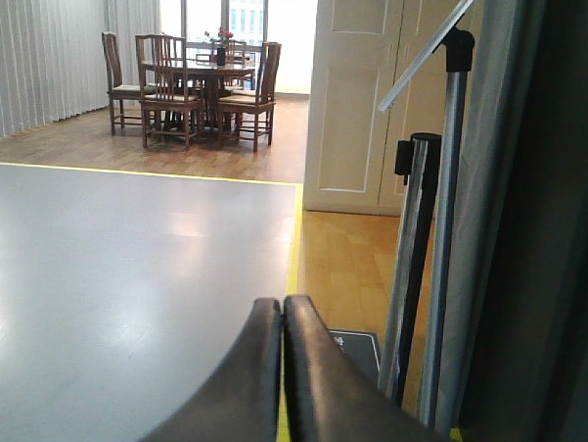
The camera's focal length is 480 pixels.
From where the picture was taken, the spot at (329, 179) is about 10.2ft away.
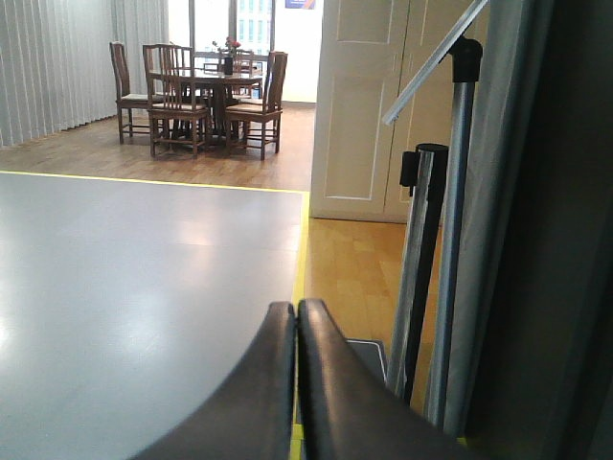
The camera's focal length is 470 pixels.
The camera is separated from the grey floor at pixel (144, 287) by 7.0ft.
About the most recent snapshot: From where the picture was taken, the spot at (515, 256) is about 3.4ft away.
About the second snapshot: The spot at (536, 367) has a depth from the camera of 3.0ft.
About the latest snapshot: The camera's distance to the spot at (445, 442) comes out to 0.2ft.
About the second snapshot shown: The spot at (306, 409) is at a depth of 0.3ft.
